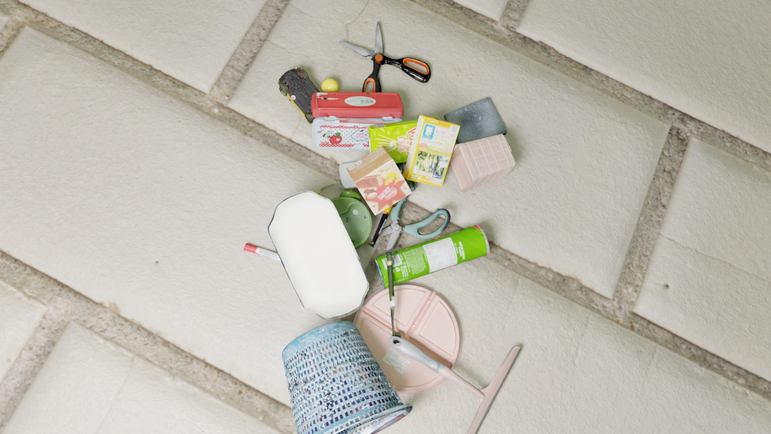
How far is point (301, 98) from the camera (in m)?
1.221
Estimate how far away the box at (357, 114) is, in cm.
122.0
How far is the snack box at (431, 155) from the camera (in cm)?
118.6
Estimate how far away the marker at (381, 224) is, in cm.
116.5
